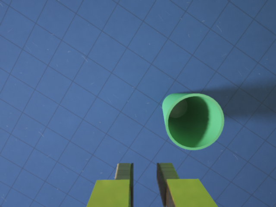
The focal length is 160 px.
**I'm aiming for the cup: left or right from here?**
To center on the cup, the arm must translate right.

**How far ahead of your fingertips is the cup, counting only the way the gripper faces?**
Counting only the direction the gripper points, the cup is ahead of the jaw tips by 12.3cm.

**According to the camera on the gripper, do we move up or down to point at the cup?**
The gripper, to aim squarely at the cup, must move in the image up.

